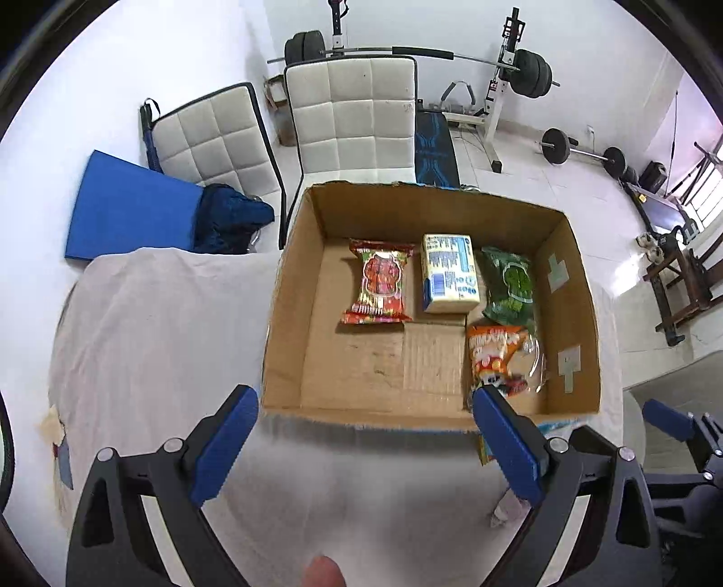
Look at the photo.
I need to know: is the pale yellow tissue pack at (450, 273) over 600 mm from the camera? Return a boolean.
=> false
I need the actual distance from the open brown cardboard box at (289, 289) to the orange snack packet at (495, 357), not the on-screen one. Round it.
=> 24 cm
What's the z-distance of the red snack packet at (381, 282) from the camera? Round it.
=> 35 cm
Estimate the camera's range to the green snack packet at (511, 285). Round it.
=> 31 cm
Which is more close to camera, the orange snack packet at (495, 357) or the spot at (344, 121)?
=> the orange snack packet at (495, 357)
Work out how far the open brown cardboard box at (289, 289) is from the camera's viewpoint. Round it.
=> 29 cm
